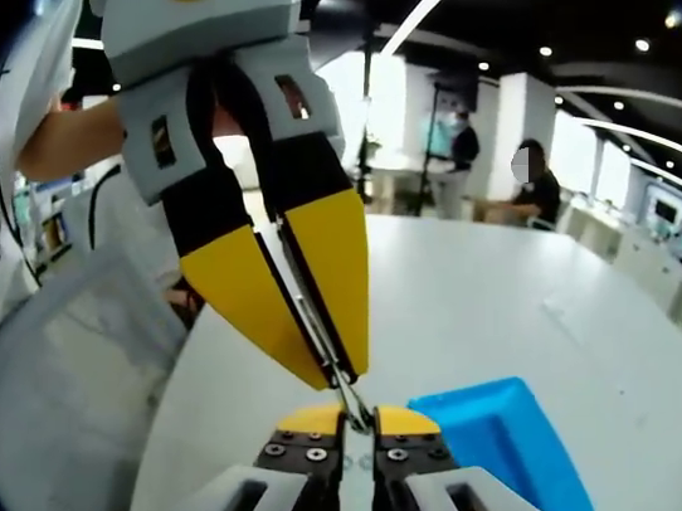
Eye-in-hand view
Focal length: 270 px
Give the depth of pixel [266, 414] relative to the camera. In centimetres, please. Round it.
21 cm
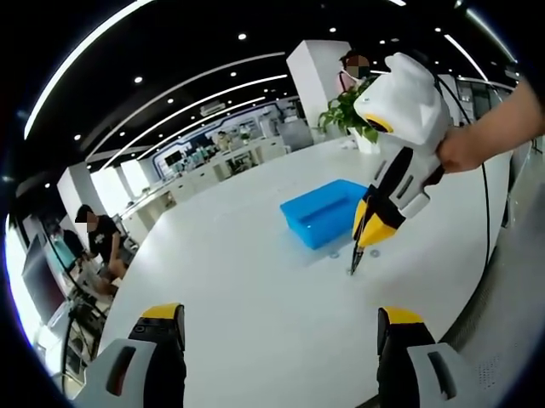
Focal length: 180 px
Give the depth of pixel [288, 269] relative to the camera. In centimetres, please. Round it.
30 cm
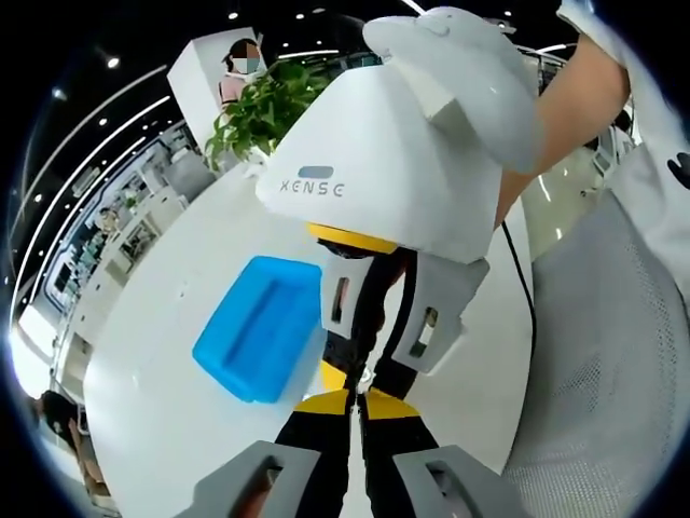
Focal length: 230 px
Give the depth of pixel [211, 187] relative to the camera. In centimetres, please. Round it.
84 cm
